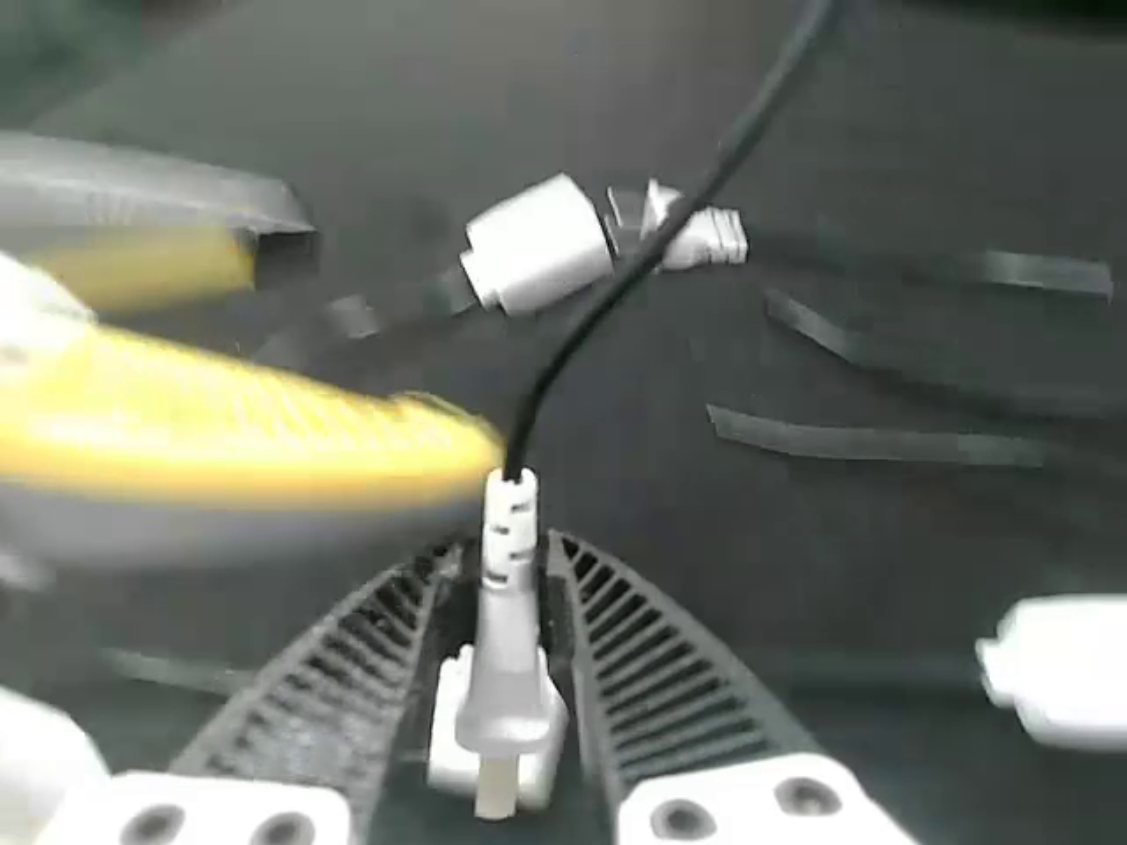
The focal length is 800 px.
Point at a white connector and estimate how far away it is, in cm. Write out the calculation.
Pixel: (1053, 664)
Edges: (1052, 597), (1052, 743)
Size in the image = 743 - 597 = 146 px
Physical size ≈ 3.6 cm
Distance from the camera = focal length · physical size / size in the image = 800 · 3.6 / 146 = 19.7 cm
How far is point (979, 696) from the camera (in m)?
0.199
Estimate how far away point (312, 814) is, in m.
0.071
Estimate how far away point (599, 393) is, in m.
0.272
